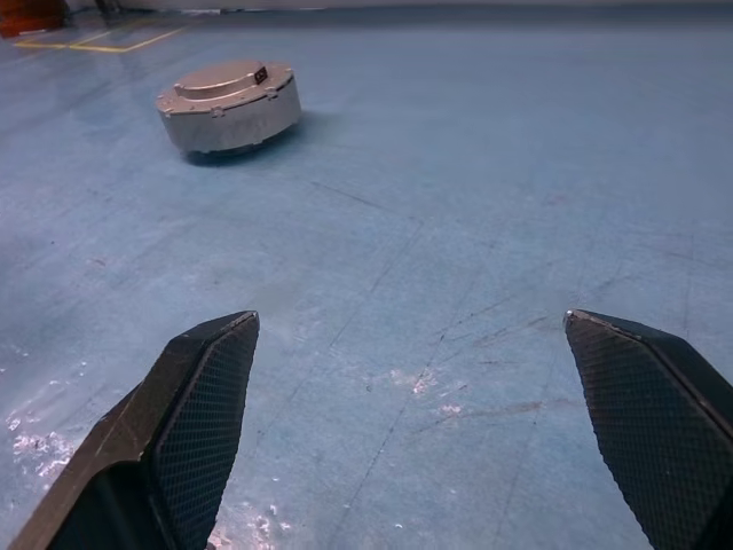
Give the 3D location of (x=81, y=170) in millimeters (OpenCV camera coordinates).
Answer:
(-227, -86, 364)

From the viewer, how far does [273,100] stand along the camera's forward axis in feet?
1.051

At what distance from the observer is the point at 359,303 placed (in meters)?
0.202

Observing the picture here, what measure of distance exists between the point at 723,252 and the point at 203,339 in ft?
0.705

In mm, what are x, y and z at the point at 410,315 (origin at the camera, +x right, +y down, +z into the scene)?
(21, 17, 193)

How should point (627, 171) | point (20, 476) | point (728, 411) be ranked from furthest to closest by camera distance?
1. point (627, 171)
2. point (20, 476)
3. point (728, 411)

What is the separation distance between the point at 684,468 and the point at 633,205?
0.643 ft

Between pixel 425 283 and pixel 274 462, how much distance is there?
9.9 cm

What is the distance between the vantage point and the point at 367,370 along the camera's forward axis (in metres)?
0.174

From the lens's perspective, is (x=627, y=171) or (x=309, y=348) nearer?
(x=309, y=348)

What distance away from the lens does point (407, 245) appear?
0.748 feet

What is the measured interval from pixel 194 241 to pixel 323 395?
0.470 ft

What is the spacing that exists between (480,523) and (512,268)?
111mm

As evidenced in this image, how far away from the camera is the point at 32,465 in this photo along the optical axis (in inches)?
6.34

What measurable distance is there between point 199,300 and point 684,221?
0.234 meters

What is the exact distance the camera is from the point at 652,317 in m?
0.172

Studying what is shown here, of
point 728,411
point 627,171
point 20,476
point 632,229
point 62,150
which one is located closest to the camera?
point 728,411

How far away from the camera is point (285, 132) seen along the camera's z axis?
0.374m

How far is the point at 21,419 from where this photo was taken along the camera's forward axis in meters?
0.178

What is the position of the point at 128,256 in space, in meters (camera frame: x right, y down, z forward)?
(-0.135, -0.011, 0.261)

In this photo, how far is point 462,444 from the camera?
0.480 ft

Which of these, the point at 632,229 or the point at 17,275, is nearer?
the point at 632,229
